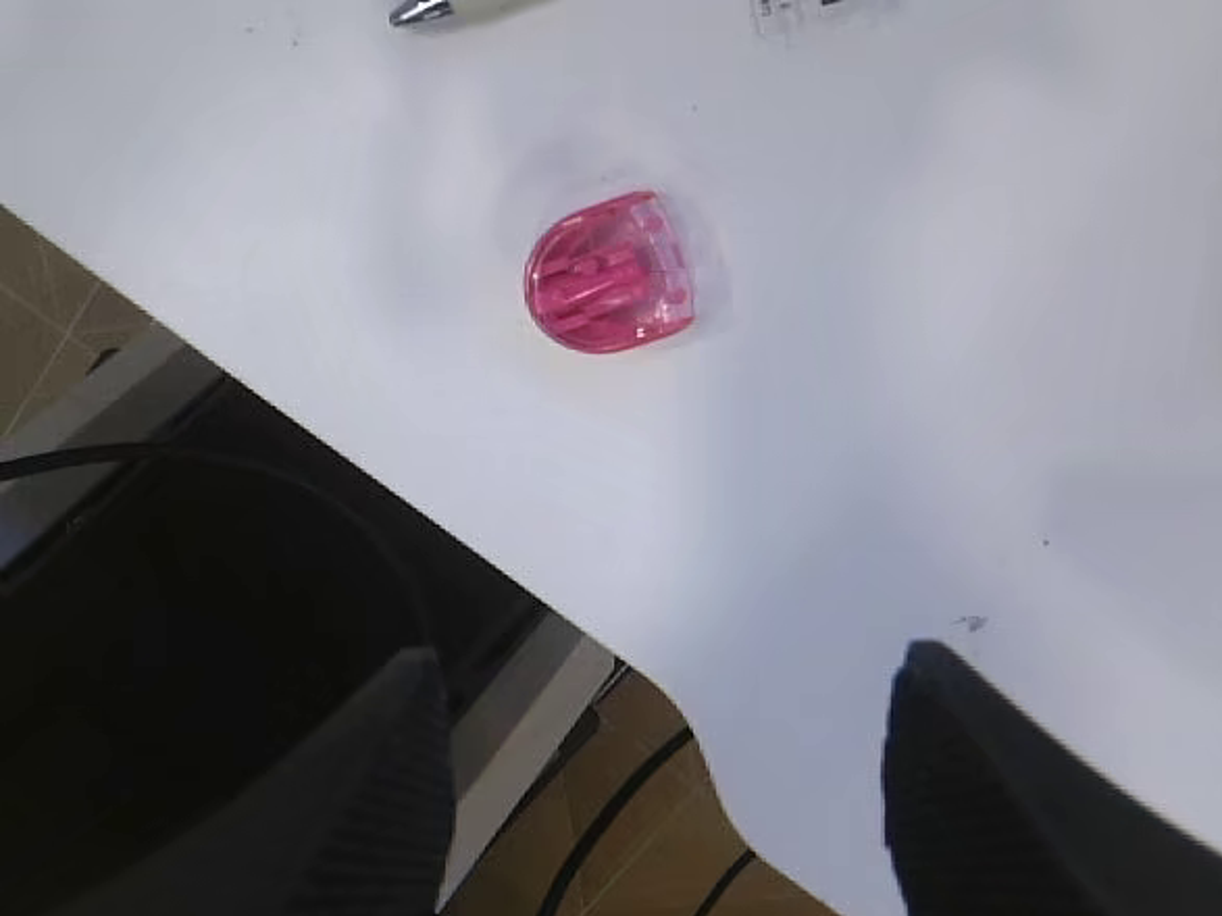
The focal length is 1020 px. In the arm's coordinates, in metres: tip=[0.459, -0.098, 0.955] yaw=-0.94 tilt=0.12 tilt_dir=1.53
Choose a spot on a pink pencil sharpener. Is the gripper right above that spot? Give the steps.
Pink pencil sharpener: pixel (608, 275)
Where the gripper would land: (704, 348)
Error right in the image ≈ -0.024 m
Error up in the image ≈ 0.021 m
Image right, in the arm's axes = (cos(yaw), sin(yaw)) = (cos(-0.94), sin(-0.94)) = (0.590, -0.808)
Image up, in the arm's axes = (-sin(yaw), cos(yaw)) = (0.808, 0.590)
Move = error right * image right + error up * image up = -0.024 * (0.590, -0.808) + 0.021 * (0.808, 0.590) = (0.003, 0.032) m
New position = tip + move = (0.459, -0.098) + (0.003, 0.032) = (0.462, -0.066) m
Distance to move = sqrt(0.003^2 + 0.032^2) = 0.032 m
Lined up (within 0.02 m)? 0.032 >= 0.02, so no
